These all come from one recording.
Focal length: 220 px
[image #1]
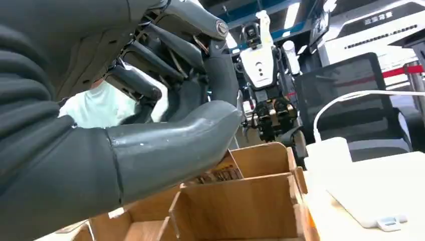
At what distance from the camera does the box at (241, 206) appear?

0.17 meters

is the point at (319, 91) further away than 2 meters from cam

No

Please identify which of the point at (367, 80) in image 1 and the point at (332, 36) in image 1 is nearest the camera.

The point at (367, 80) in image 1

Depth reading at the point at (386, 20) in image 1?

4.84 meters

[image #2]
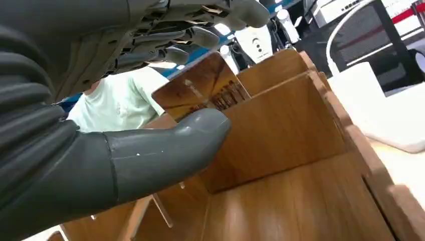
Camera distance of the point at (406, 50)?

1.05 meters

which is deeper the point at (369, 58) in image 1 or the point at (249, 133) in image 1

The point at (249, 133) in image 1

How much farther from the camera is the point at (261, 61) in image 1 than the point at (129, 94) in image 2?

1.30 meters

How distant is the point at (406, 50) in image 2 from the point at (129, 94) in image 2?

1.32 meters

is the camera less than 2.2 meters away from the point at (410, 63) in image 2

Yes

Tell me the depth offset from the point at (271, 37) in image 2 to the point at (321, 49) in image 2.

-0.74 meters

